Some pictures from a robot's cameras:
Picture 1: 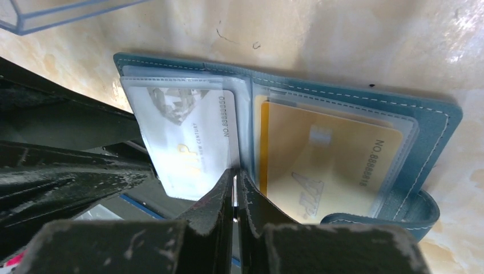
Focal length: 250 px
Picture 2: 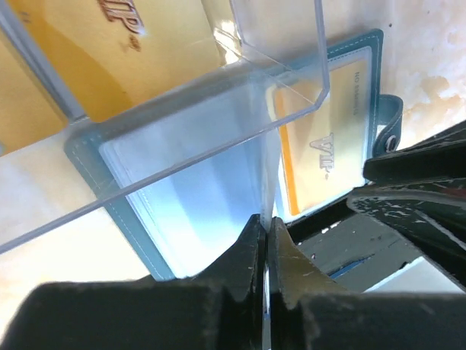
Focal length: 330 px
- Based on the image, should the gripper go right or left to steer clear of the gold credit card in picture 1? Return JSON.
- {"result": "left"}
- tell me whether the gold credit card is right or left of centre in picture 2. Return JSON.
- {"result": "left"}
